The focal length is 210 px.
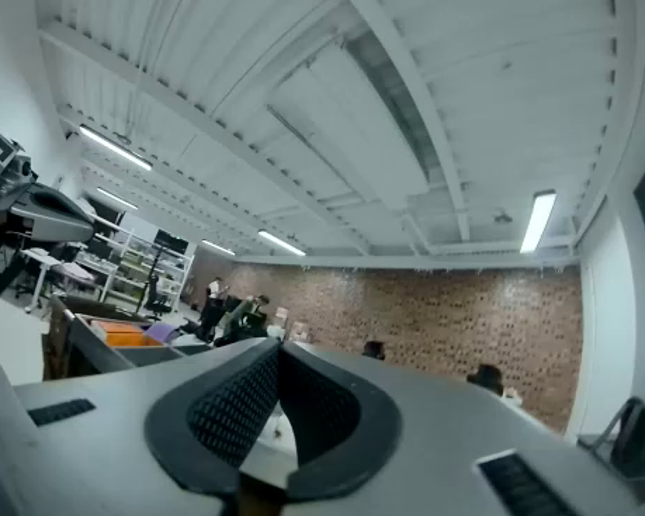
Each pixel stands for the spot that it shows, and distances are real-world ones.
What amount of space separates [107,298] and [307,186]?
4803 mm

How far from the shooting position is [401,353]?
339.9 centimetres

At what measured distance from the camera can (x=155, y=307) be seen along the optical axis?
354.7cm

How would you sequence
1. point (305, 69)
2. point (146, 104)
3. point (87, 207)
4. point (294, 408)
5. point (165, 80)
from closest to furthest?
point (294, 408) → point (305, 69) → point (165, 80) → point (146, 104) → point (87, 207)

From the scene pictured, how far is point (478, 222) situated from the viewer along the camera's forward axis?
263.0 cm

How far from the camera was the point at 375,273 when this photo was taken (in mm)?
4227

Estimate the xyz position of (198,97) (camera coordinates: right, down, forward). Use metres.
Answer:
(-1.162, -1.562, 1.511)

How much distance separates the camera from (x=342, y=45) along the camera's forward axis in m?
0.855

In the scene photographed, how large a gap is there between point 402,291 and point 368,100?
326.7 cm

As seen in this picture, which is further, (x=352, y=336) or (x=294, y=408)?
(x=352, y=336)

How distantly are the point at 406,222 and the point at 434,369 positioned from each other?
7.391 ft

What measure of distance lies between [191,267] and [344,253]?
363.6cm

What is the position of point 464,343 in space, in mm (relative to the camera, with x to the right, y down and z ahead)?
(2137, 1294, 2923)

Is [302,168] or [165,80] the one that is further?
[302,168]

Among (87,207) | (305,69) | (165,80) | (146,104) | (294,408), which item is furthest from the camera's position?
(87,207)

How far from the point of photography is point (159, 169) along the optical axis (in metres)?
2.664

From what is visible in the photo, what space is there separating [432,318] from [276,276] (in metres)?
3.708

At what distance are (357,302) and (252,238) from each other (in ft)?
9.372

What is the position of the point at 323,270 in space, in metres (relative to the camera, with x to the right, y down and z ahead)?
(0.036, 0.294, 4.956)

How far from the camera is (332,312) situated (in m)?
4.429

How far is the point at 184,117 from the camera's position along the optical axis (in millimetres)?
1549

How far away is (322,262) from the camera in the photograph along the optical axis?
4.862 m

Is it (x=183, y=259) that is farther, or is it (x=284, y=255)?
(x=284, y=255)
